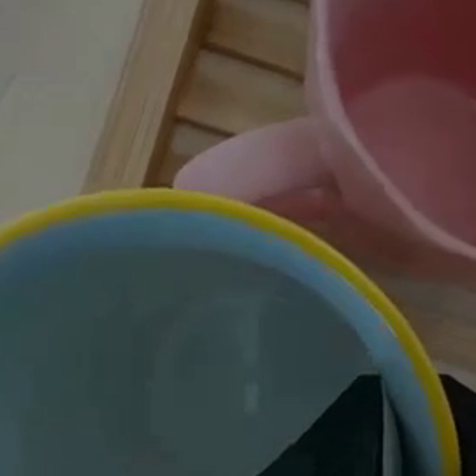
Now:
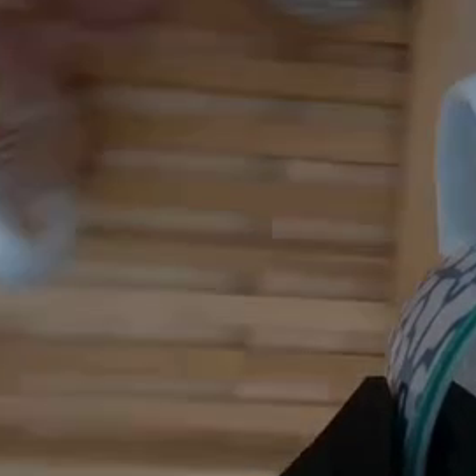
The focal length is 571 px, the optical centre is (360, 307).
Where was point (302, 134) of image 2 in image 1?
out of view
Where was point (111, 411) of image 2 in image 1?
out of view
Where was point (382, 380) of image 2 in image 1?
on the gripper
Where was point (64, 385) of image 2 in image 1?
out of view
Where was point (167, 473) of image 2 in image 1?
out of view
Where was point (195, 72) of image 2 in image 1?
out of view
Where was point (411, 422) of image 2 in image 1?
on the gripper
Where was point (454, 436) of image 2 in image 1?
on the gripper
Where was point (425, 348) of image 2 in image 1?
moved
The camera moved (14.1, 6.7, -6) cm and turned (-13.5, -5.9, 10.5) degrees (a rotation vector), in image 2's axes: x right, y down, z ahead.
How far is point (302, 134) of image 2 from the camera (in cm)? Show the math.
In image 1: out of view, so can't triangulate
Estimated depth ~ 26.5 cm
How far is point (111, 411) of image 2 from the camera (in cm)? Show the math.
In image 1: out of view, so can't triangulate
Estimated depth ~ 28.0 cm
